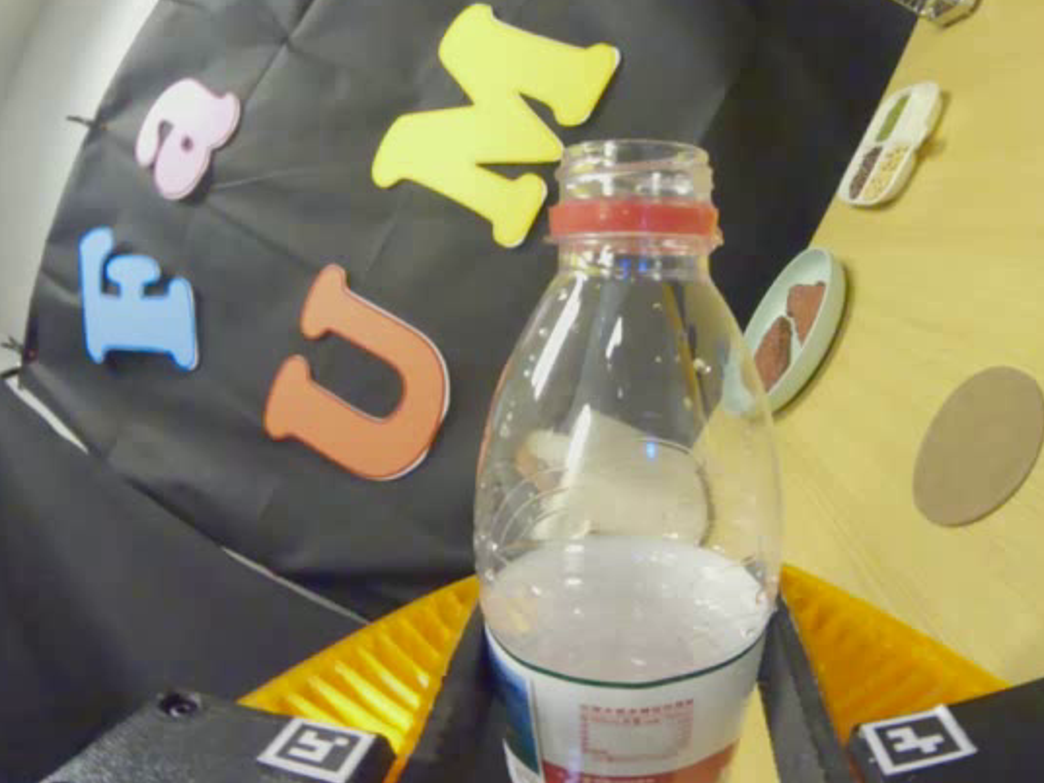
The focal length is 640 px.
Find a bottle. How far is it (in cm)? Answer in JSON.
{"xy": [630, 484], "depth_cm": 9.6}
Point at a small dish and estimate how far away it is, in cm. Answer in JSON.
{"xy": [906, 113], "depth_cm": 58.5}
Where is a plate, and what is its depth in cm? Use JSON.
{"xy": [811, 269], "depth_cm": 64.1}
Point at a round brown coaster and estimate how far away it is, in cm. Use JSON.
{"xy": [994, 415], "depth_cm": 29.7}
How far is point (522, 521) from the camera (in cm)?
10.0
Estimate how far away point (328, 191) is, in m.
0.88
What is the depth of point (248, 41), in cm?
86.7
